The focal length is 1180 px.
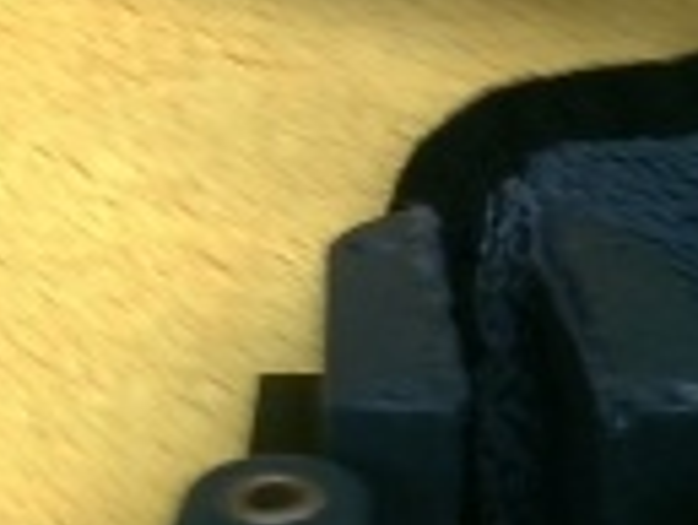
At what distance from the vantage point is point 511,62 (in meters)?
0.12

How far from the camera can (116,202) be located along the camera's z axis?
0.355ft

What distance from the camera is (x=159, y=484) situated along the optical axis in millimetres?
95

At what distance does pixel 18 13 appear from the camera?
4.85 inches

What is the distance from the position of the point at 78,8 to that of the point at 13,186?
0.03 metres

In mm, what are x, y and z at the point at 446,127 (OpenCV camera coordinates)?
(10, -13, 116)

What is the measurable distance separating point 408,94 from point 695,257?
3.3 cm

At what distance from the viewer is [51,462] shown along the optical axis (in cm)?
10.2

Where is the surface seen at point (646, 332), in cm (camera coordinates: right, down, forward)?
(2.1, 0.5, 8.2)

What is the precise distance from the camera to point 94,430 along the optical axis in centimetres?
9.7

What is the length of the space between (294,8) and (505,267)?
4.1cm

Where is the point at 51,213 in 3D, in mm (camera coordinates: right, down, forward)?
(-27, -4, 107)

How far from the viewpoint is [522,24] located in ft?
0.41

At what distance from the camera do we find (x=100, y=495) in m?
0.10

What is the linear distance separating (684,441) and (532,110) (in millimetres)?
52

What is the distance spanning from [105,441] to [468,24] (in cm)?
5.8

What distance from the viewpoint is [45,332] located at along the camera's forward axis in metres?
0.11
